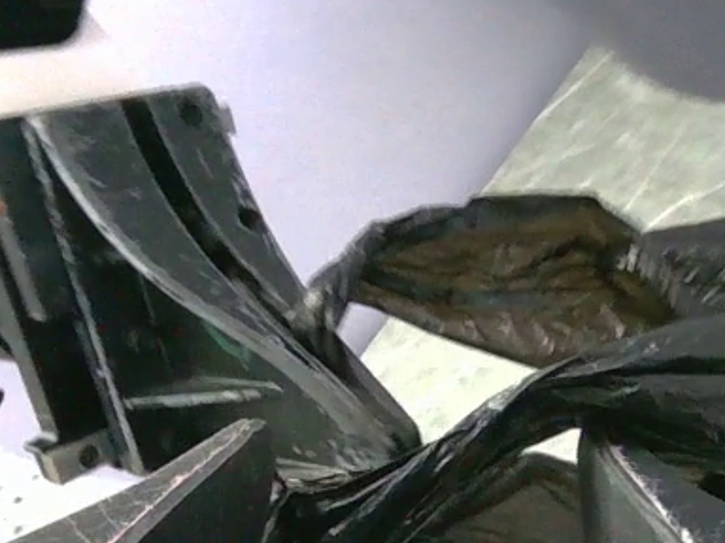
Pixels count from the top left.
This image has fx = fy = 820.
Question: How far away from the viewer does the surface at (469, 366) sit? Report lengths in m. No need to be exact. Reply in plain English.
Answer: Relative to the camera, the surface at (469, 366) sits at a depth of 0.72m.

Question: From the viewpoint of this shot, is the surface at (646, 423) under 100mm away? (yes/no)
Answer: no

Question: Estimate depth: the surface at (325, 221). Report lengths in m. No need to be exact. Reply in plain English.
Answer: The z-distance from the camera to the surface at (325, 221) is 0.82m.

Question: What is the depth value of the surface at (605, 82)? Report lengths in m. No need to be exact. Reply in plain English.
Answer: The surface at (605, 82) has a depth from the camera of 0.75m.

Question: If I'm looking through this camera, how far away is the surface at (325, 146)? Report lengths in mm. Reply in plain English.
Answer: The depth of the surface at (325, 146) is 788mm.

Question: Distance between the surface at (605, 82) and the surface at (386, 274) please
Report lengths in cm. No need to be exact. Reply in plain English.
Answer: Straight-line distance, the surface at (605, 82) to the surface at (386, 274): 60cm.

